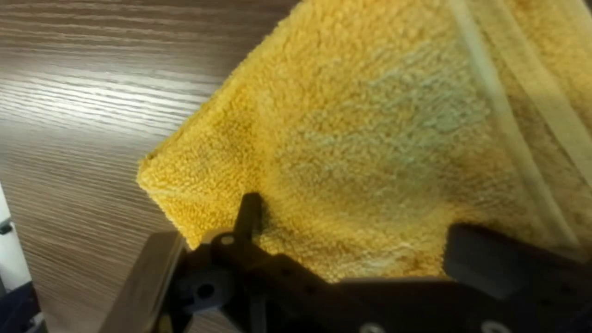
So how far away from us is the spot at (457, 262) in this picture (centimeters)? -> about 13 cm
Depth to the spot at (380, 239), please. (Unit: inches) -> about 6 in
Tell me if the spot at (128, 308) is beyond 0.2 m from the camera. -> no
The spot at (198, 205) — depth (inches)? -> about 6 in
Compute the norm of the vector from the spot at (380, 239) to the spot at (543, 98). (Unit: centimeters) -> about 8 cm
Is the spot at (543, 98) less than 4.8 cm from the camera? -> no
